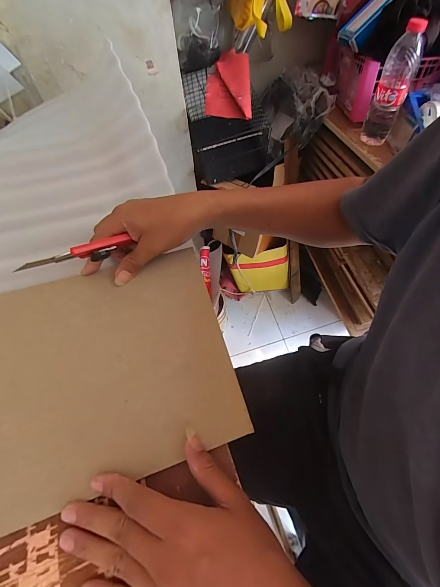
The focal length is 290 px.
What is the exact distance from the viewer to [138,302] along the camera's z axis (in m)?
0.361

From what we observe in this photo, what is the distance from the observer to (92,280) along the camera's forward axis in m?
0.374

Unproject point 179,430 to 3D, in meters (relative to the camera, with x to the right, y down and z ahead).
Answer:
(-0.037, 0.130, 0.300)

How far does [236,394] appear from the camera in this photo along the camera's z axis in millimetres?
315

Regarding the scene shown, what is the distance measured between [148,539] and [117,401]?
11.5 centimetres

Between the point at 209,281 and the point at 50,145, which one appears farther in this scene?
the point at 209,281

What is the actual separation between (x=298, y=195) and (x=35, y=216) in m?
0.374

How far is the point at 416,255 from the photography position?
9.58 inches

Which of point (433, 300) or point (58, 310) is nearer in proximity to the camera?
point (433, 300)

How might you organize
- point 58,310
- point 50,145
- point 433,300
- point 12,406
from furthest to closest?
1. point 50,145
2. point 58,310
3. point 12,406
4. point 433,300

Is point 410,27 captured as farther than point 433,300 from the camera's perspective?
Yes

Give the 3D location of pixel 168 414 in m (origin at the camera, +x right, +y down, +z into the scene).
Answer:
(-0.048, 0.117, 0.308)

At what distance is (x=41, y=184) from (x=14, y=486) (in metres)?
0.386

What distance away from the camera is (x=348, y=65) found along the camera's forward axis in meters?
0.634

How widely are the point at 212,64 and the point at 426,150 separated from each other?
691 mm

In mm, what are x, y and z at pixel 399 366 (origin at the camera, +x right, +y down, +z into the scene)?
(167, 66, 263)

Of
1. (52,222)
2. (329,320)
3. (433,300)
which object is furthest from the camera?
(329,320)

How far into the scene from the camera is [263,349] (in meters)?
1.252

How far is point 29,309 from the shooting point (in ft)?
1.175

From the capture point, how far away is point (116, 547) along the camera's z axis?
258 mm

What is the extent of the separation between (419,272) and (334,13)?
75.8 cm

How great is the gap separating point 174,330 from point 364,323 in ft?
2.655

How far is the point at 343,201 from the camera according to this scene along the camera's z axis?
0.345m
